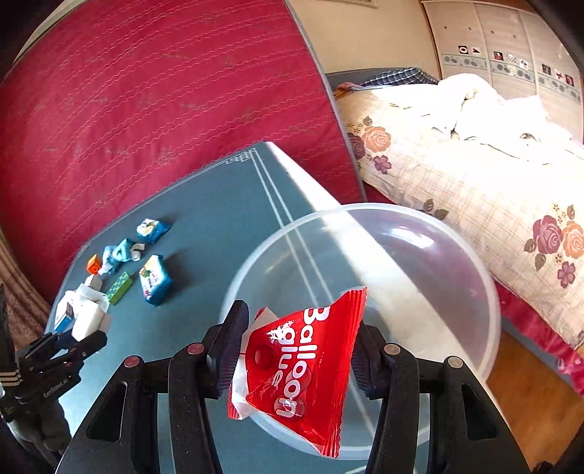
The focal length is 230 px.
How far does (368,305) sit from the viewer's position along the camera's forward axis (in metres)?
0.184

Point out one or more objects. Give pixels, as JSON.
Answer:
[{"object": "clear round plastic bowl", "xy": [431, 255]}]

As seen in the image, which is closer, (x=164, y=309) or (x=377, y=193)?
(x=164, y=309)

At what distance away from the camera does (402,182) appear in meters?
0.778

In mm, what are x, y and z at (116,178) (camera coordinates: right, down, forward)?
(-622, -245, 591)

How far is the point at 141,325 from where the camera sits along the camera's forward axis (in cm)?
23.9

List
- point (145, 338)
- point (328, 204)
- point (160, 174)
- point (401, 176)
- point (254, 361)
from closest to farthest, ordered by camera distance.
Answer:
point (254, 361) < point (145, 338) < point (328, 204) < point (160, 174) < point (401, 176)

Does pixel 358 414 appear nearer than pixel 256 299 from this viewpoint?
Yes

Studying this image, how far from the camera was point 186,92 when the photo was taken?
55.7 centimetres

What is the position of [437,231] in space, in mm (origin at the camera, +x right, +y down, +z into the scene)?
(138, -15, 181)

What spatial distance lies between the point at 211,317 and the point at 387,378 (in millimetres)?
200

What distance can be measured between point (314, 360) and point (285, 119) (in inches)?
30.08

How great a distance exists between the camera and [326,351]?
8.0cm

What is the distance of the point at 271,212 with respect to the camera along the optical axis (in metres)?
0.324

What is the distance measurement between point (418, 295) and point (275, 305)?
13.4 centimetres

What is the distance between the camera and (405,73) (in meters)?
0.742

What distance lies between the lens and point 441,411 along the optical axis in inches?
1.84

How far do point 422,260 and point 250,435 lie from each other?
0.218 meters
